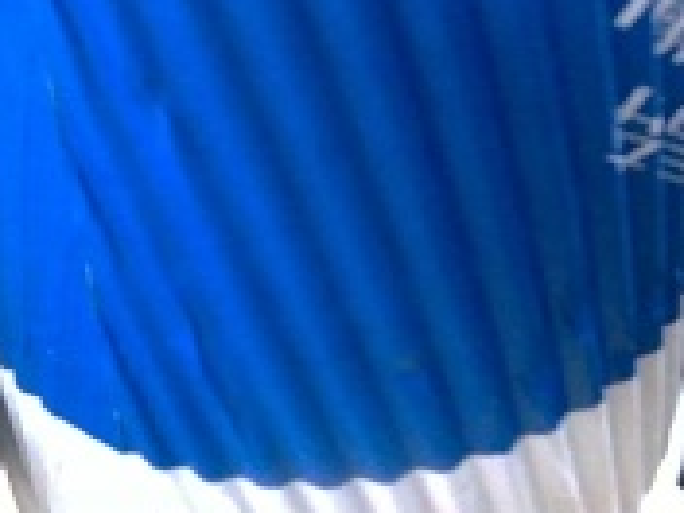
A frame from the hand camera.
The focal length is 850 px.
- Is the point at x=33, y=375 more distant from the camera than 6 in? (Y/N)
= N
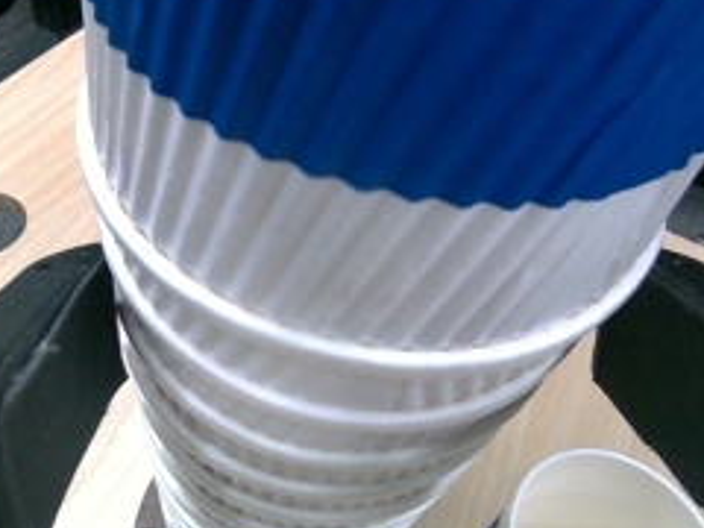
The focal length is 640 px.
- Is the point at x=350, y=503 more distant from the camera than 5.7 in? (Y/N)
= N
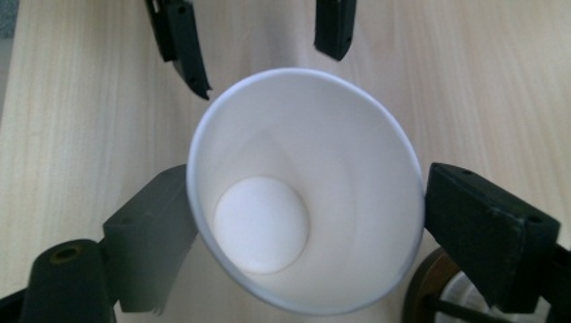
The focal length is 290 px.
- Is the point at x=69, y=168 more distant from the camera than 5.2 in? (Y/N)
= Y
